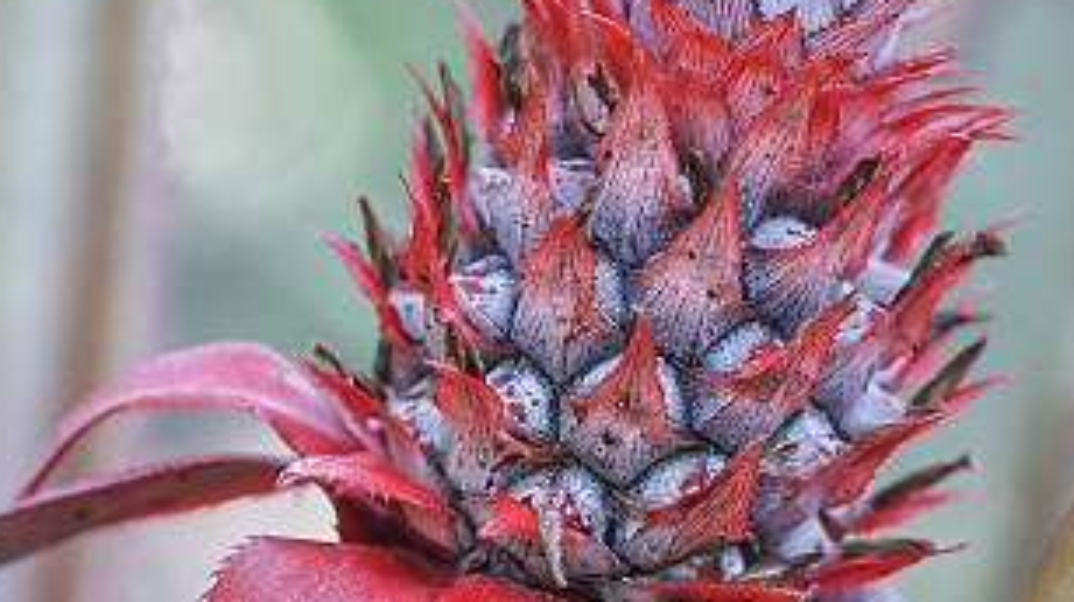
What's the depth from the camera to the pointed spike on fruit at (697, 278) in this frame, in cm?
About 35.7 cm.
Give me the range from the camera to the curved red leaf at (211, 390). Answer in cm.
About 36.7 cm.
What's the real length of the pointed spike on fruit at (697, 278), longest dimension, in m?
About 0.022 m.
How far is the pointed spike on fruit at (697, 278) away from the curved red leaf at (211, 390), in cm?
About 6.1 cm.
